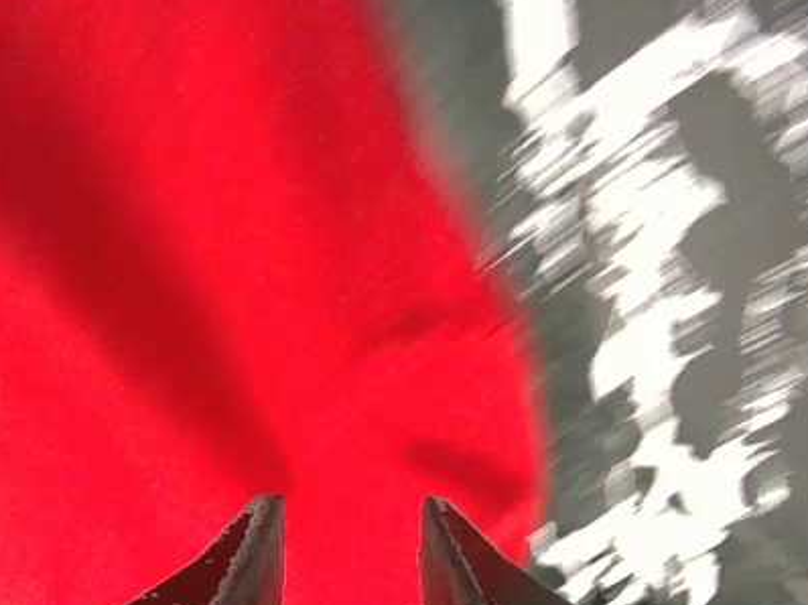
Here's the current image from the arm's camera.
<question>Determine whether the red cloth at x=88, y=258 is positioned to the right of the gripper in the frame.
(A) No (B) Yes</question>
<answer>(A)</answer>
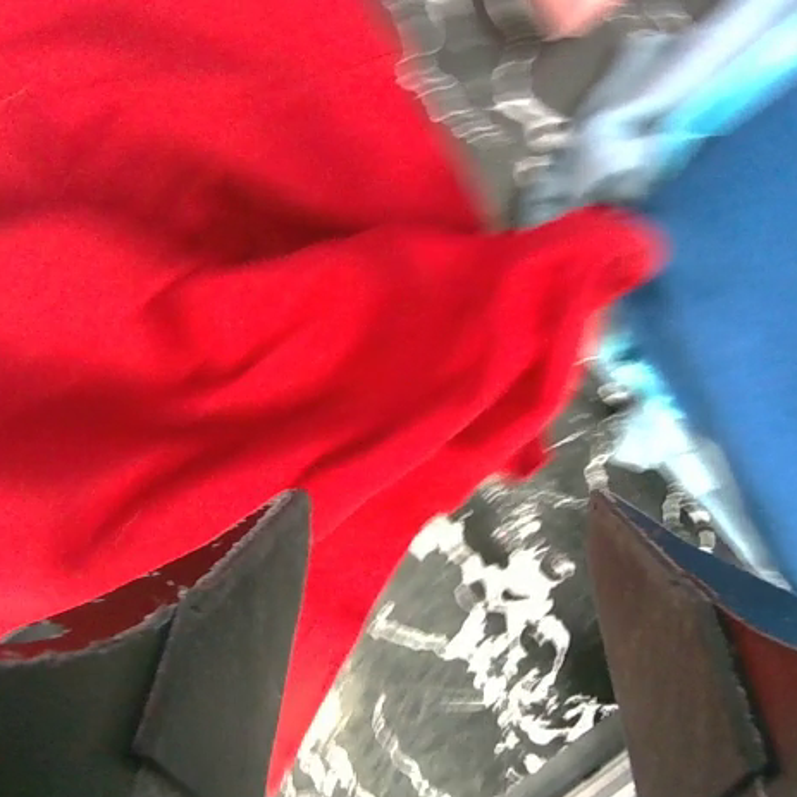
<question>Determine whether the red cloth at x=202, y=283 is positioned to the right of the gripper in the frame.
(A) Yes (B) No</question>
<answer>(B)</answer>
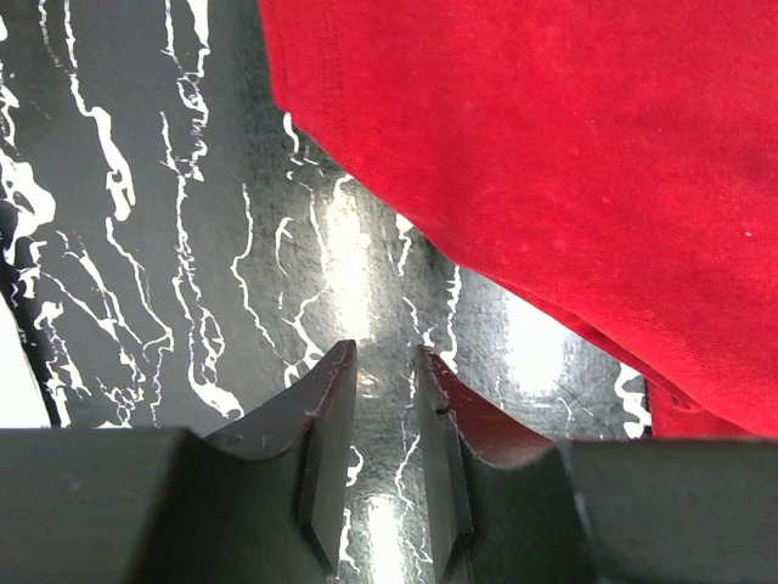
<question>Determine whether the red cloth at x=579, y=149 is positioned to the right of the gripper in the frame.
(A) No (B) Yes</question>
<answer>(B)</answer>
